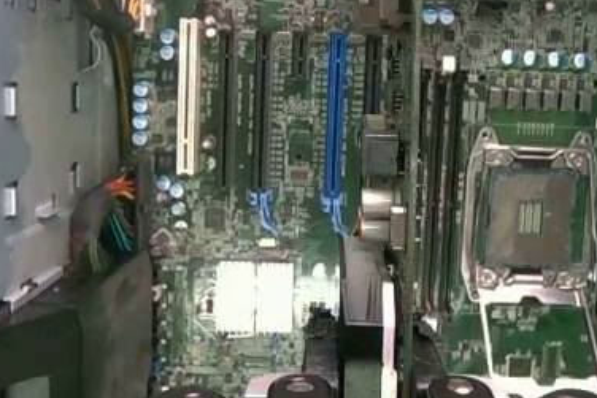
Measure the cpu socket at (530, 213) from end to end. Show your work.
True span ≈ 8.7 cm
Edge pixels: (528, 296), (532, 146)
Span in pixels = √((532 − 528)² + (296 − 146)²) = 150 px
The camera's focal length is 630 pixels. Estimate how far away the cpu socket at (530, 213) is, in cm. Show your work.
Depth = focal length × true span ÷ span in pixels = 630 × 8.7 ÷ 150 = 36.5 cm
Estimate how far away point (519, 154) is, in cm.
35.7
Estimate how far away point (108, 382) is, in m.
0.282
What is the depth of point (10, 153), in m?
0.237
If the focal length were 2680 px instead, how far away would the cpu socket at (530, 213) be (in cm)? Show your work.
Depth = focal length × true span ÷ span in pixels = 2680 × 8.7 ÷ 150 = 155.4 cm
